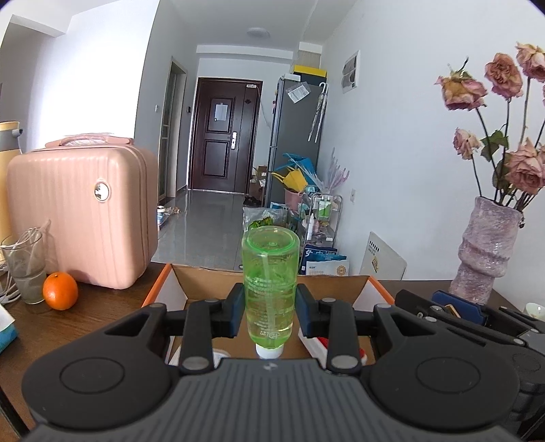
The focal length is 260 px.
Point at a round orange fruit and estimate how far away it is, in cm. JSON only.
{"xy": [60, 291], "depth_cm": 27.1}
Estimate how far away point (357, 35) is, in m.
1.637
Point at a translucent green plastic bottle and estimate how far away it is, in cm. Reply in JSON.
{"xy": [270, 272], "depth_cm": 11.9}
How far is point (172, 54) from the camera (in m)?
2.591
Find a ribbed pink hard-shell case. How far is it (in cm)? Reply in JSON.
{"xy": [81, 207], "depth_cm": 30.1}
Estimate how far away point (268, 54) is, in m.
3.577
